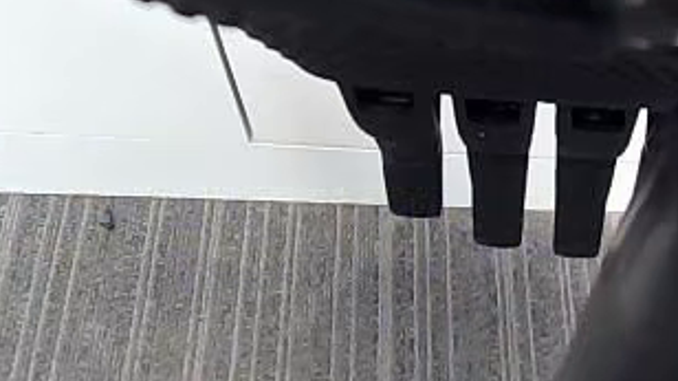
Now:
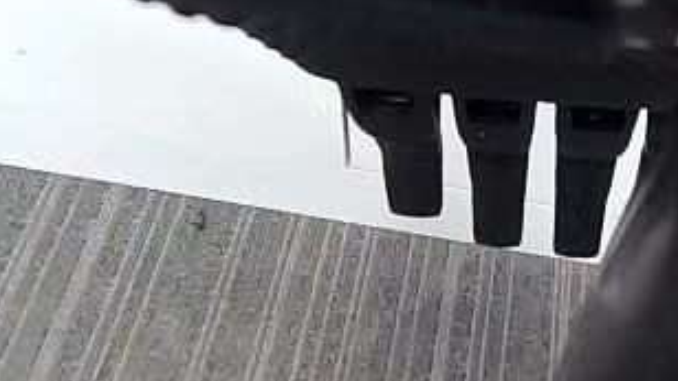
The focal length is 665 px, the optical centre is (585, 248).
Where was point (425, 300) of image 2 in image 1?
[361, 270]
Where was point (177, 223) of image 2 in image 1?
[85, 226]
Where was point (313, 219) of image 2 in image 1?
[229, 202]
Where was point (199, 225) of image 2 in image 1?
[108, 225]
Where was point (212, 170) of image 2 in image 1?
[111, 166]
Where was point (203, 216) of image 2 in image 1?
[112, 215]
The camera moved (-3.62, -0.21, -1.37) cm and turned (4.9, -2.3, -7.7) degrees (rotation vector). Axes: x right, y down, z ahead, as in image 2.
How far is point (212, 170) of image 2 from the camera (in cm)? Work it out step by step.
In image 1: (111, 166)
Lens distortion: small
Corrected for the turn = (111, 166) rotated by (-4.9, 2.3, 7.7) degrees = (166, 166)
Disparity in x = 166 - 212 = -46 px
Pixels from centre = 166 - 585 = -419 px
Depth = (focal length * move right - pixels from centre * move ahead) / disparity = (665 * (-3.62) - (-419) * (-1.37)) / (-46) = (-2407.3 - 574.03) / (-46) = -2981.33 / (-46) = 64.8 cm
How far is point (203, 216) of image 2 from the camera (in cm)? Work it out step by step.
In image 1: (112, 215)
Lens distortion: small
Corrected for the turn = (112, 215) rotated by (-4.9, 2.3, 7.7) degrees = (158, 212)
Disparity in x = 158 - 203 = -45 px
Pixels from centre = 158 - 585 = -427 px
Depth = (focal length * move right - pixels from centre * move ahead) / disparity = (665 * (-3.62) - (-427) * (-1.37)) / (-45) = (-2407.3 - 584.99) / (-45) = -2992.29 / (-45) = 66.5 cm
